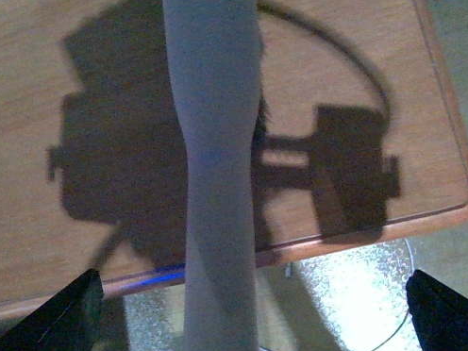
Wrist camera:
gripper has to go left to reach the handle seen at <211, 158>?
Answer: yep
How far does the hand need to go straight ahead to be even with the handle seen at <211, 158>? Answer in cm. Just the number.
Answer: 5.4
